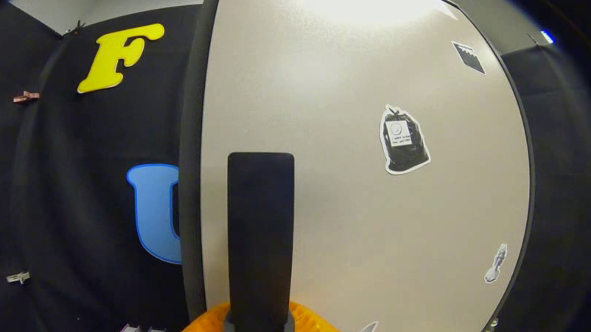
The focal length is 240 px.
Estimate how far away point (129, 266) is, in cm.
56.9
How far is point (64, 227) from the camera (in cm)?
53.0
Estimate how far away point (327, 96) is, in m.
0.14
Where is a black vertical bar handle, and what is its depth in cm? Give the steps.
Location: (260, 178)
Opposite edges: (228, 259), (292, 259)
Span in the image = 292 - 228 = 64 px
Physical span ≈ 2.8 cm
Distance from the camera = focal length · physical span / span in the image = 240 · 2.8 / 64 = 10.5 cm
